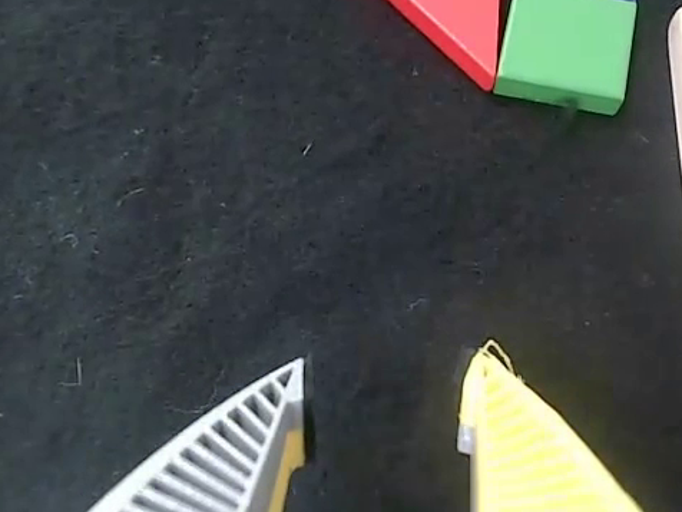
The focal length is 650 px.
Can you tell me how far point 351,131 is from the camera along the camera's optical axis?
0.18 m

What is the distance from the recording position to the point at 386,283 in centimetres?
16.7

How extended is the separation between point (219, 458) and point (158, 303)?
0.07m

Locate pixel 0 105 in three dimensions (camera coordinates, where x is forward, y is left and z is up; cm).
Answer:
(19.1, 9.8, 4.3)

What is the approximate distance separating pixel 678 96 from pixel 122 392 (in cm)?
16.9

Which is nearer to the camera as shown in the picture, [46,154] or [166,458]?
[166,458]

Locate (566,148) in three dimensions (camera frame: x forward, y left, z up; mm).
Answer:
(181, -62, 30)

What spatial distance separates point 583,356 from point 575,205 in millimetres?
41

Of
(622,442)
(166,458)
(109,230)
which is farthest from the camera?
(109,230)

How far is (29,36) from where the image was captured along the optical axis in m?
0.20

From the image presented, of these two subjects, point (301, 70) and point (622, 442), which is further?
point (301, 70)

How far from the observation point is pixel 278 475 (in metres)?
0.11

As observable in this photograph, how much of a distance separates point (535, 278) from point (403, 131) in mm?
55

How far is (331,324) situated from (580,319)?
0.205 feet

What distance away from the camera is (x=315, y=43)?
0.646ft

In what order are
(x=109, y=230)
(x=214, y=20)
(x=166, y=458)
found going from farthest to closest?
(x=214, y=20) > (x=109, y=230) > (x=166, y=458)

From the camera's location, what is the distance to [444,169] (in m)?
0.18

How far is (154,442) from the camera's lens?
0.502 ft

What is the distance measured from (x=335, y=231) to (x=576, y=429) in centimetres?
7.7

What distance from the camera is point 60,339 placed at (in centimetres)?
16.4

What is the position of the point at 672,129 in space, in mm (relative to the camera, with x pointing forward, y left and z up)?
(182, -92, 35)

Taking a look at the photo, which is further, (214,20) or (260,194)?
(214,20)

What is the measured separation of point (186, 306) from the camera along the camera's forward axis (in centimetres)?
16.6
